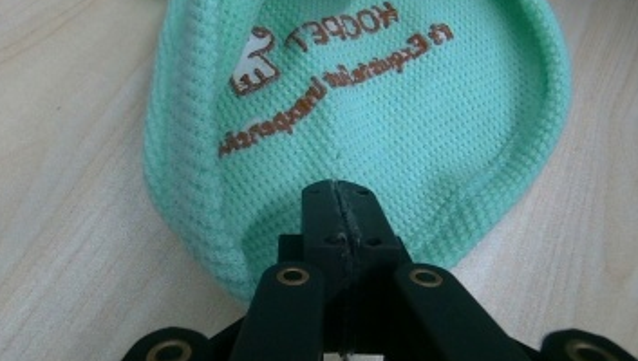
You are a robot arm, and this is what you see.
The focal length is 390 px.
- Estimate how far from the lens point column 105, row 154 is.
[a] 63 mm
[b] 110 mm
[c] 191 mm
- [b]
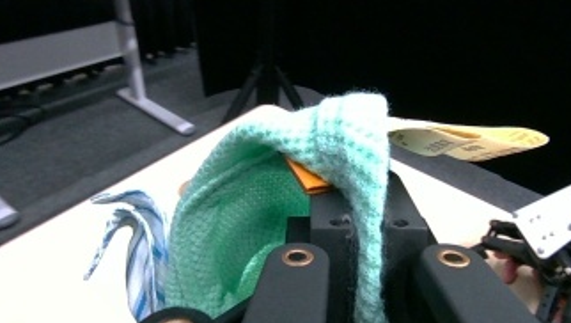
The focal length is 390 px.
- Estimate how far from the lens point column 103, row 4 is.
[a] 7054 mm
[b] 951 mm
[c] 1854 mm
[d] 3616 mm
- [c]
